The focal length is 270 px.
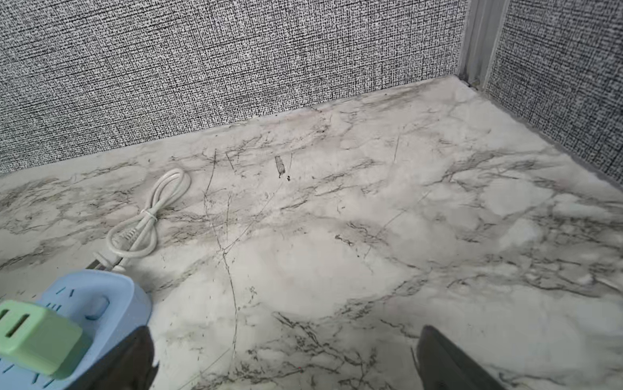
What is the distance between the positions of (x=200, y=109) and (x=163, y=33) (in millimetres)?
124

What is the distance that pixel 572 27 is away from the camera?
33.2 centimetres

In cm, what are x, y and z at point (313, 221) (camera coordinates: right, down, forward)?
(0.0, 2.5, 27.0)

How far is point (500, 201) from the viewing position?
258 mm

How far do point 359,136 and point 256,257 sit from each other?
209mm

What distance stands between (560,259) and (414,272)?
0.101 meters

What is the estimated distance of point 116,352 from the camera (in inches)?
2.98

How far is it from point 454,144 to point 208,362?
322mm

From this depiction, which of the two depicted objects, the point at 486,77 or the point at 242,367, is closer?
the point at 242,367

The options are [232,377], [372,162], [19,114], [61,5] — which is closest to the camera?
[232,377]

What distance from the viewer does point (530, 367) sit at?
6.69 inches

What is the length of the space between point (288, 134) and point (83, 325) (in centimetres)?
30.7

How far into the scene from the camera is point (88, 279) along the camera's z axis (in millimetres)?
216

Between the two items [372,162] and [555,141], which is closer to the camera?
[372,162]

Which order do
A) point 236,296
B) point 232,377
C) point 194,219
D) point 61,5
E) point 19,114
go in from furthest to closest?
point 19,114, point 61,5, point 194,219, point 236,296, point 232,377

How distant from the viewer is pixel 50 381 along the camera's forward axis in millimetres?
163

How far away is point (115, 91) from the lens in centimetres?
44.2

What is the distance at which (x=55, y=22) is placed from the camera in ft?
1.228

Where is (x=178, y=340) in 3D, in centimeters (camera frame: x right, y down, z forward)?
(-10.5, 10.6, 20.2)

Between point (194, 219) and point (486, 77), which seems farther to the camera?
point (486, 77)

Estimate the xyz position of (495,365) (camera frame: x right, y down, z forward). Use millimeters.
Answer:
(108, 94, 172)

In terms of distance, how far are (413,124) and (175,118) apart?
16.18 inches

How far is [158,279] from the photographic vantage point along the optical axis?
245 mm
